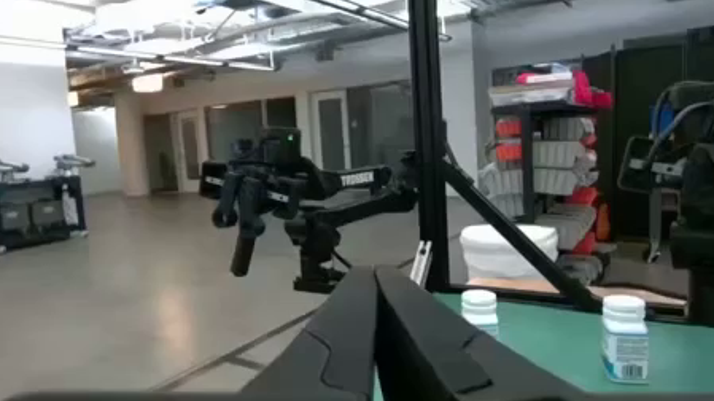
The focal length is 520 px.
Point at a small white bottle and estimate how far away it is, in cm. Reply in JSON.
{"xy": [627, 339], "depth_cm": 52.7}
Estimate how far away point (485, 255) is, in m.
2.381
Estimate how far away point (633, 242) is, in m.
3.702
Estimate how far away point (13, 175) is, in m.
5.378
